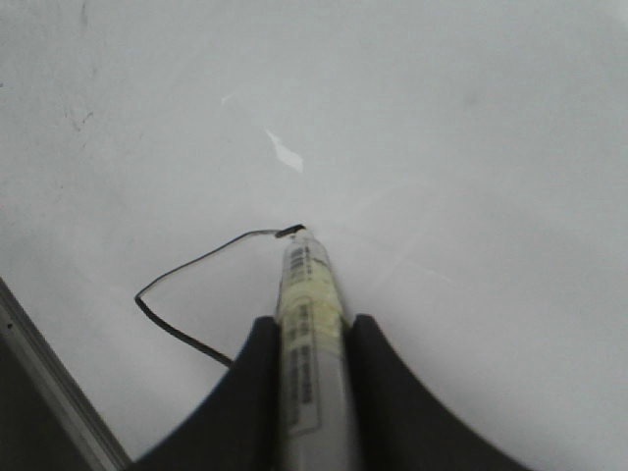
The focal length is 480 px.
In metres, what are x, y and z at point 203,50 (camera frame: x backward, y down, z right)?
(-0.209, -0.075, -0.049)

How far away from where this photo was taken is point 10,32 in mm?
268

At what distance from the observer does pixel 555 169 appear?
148 millimetres

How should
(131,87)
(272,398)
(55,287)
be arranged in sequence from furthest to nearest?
(55,287) → (131,87) → (272,398)

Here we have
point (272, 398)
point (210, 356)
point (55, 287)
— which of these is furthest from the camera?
point (55, 287)

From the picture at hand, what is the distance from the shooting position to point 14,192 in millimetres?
264

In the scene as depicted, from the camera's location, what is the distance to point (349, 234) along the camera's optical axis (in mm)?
178

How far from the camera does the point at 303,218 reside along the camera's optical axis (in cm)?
18.7

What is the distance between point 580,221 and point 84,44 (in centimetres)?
23.5

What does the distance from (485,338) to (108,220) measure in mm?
177

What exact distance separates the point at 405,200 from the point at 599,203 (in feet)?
0.19

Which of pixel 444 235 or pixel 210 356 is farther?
pixel 210 356

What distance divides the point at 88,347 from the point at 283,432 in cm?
19.6

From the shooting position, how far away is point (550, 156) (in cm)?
14.9

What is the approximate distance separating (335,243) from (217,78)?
0.292 ft

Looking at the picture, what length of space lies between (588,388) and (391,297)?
65 millimetres

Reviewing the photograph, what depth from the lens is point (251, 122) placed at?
0.648 feet

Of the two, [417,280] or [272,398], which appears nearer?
[272,398]

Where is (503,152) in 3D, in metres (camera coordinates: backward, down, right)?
(-0.155, -0.023, 0.060)

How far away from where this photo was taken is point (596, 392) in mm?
144

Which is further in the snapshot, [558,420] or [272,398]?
[558,420]

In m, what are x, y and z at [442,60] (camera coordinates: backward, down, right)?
(-0.164, -0.056, 0.042)

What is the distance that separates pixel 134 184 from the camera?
22.6cm
